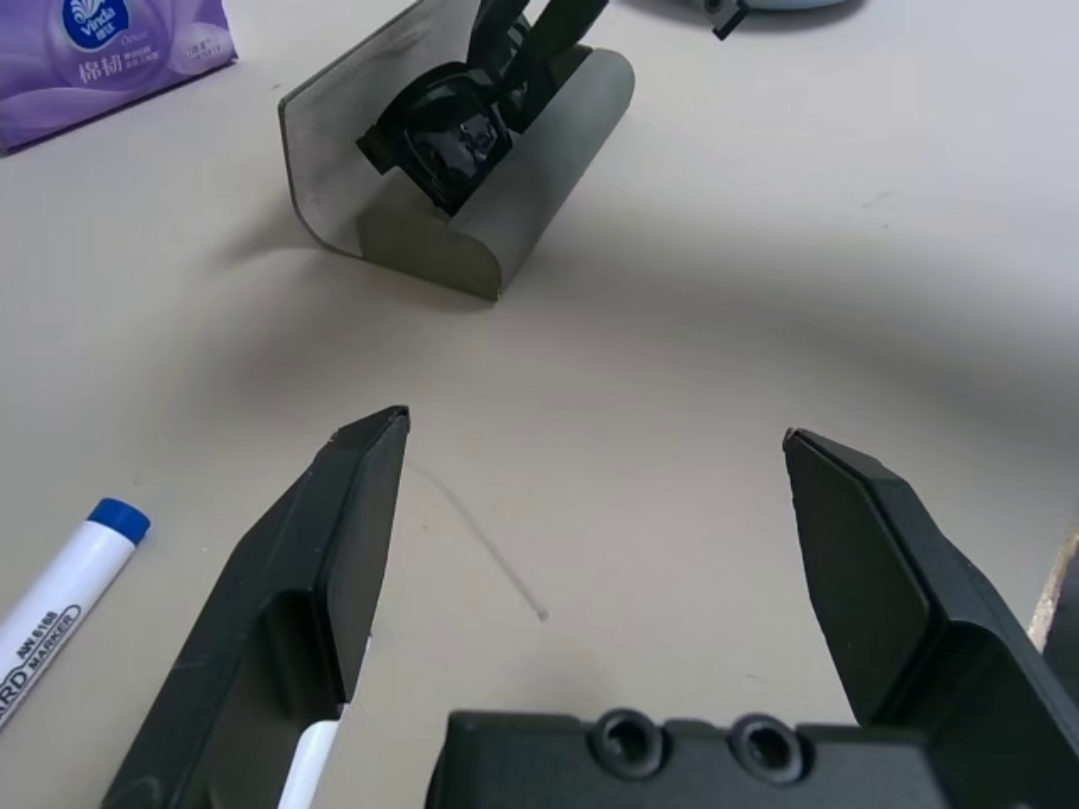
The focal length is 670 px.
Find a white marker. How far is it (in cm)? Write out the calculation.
Position in the image: (80, 573)
Edge pixels: (31, 590), (77, 625)
Size in pixels = sqrt((77 - 31)^2 + (625 - 590)^2) = 58 px
Actual size: about 1.3 cm
Depth = focal length * actual size / size in pixels = 670 * 1.3 / 58 = 15.0 cm
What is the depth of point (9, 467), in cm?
19.3
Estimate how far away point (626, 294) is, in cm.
24.9
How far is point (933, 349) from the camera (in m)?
0.238
